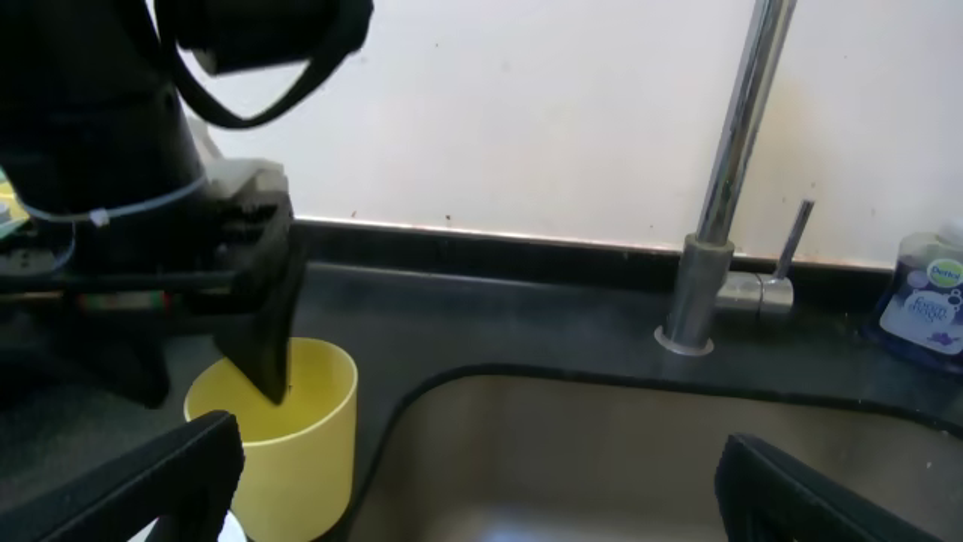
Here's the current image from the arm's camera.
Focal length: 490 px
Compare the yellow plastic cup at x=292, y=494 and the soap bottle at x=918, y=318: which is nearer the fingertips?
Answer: The yellow plastic cup
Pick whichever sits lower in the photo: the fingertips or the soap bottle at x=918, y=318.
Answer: The fingertips
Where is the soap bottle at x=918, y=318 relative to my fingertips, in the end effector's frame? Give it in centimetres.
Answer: 33.9 centimetres to the right, then 13.5 centimetres down, then 25.8 centimetres forward
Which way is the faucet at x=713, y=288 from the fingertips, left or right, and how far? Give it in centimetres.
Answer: 17.2 centimetres to the right
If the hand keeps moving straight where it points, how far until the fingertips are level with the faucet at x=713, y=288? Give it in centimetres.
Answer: Approximately 25.5 centimetres
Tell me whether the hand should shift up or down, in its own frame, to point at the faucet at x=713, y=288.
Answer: Down
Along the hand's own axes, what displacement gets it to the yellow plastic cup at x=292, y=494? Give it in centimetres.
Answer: 8.2 centimetres to the left, then 10.7 centimetres down, then 7.1 centimetres forward
